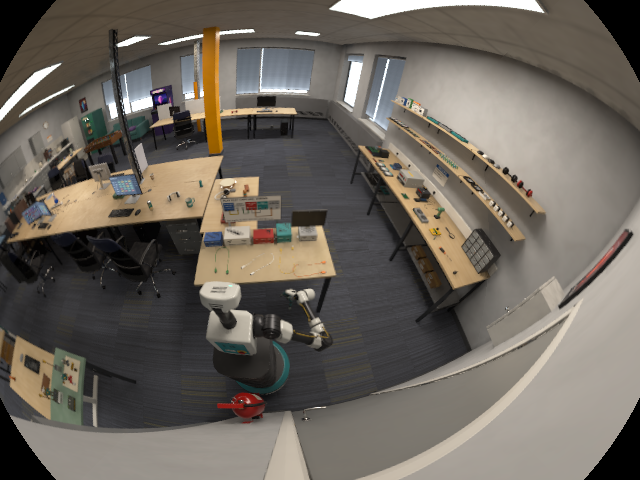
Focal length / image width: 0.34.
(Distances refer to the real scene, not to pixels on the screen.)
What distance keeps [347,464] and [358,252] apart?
2.900 meters

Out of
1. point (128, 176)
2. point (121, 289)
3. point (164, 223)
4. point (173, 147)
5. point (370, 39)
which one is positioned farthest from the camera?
point (173, 147)

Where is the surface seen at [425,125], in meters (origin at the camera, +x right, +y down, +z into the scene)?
(1.628, -1.767, 2.717)

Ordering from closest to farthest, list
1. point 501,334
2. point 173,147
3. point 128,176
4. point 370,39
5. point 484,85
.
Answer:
point 501,334 < point 484,85 < point 128,176 < point 370,39 < point 173,147

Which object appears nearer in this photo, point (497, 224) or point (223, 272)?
point (223, 272)

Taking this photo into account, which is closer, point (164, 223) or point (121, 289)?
point (121, 289)

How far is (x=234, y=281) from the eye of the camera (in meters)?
1.560

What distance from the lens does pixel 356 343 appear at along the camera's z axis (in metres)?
2.135

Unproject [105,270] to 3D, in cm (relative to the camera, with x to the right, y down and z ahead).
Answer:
(-326.7, 46.4, 208.3)

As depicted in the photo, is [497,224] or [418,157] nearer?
[497,224]

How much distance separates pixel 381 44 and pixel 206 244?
17.059ft

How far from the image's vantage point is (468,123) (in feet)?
6.338

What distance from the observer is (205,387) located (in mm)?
1556

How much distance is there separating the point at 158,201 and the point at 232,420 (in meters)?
2.529

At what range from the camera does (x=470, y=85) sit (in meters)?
1.699

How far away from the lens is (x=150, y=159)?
169.55 inches

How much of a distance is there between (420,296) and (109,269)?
4593 millimetres

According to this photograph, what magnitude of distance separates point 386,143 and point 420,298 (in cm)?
302.3

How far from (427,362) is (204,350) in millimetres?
2485

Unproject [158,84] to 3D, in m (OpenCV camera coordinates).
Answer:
(-5.737, -5.524, 4.645)

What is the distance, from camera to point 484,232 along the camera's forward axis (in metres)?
1.927

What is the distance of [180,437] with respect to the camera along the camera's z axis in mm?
299

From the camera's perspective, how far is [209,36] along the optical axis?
2.433 m
